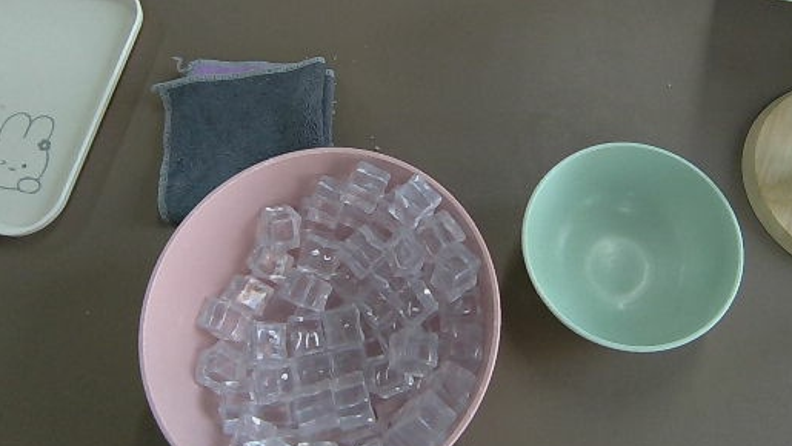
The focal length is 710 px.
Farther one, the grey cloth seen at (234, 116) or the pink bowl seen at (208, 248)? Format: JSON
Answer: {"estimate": "grey cloth"}
